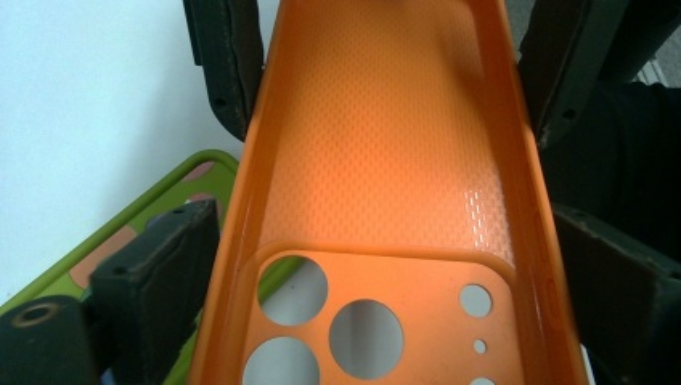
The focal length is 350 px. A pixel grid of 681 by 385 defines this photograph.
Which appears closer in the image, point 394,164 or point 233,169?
point 394,164

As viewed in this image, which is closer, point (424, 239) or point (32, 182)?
point (424, 239)

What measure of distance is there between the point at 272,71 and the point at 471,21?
70 mm

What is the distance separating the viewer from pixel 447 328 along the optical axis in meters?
0.081

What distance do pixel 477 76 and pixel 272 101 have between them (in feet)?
0.208

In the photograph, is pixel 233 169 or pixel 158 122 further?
pixel 158 122

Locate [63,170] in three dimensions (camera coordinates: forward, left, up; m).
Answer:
(0.177, 0.142, 0.011)

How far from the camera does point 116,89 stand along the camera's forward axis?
0.197 m

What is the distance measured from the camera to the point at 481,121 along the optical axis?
100 millimetres

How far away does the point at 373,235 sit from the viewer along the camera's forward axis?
0.094 metres

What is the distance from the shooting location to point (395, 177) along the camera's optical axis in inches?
3.67

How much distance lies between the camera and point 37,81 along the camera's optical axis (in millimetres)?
197

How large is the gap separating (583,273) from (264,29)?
0.214 meters

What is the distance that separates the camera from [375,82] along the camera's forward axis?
0.115 m

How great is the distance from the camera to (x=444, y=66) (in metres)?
0.108

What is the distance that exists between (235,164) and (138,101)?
0.251 ft

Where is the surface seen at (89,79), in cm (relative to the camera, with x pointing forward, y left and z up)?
(19.9, 14.5, 6.5)

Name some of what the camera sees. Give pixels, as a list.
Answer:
- green case (172, 199)
